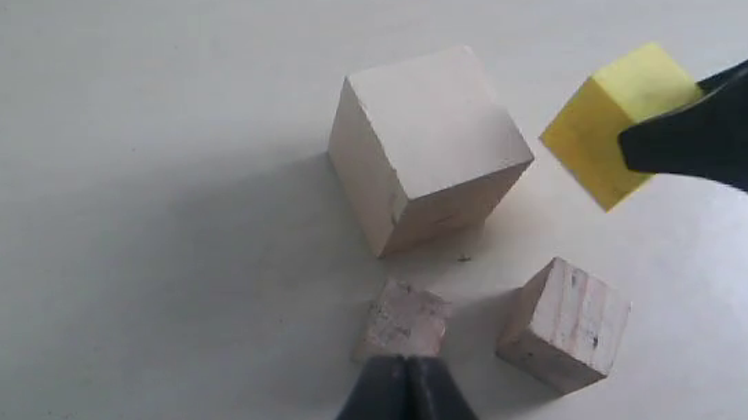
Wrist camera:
The smallest cube at x=562, y=333: how wide? A rough figure will do.
Answer: Maybe 7 cm.
Compute the depth of the base cube at x=427, y=150 in camera coordinates. A rough figure will do.
Answer: It's about 35 cm away.
5.1 cm of clearance, enough for the base cube at x=427, y=150?
Answer: No.
Length of the straight line joining the smallest cube at x=562, y=333 and the yellow cube at x=645, y=84? A rough figure will do.
Answer: Close to 13 cm.
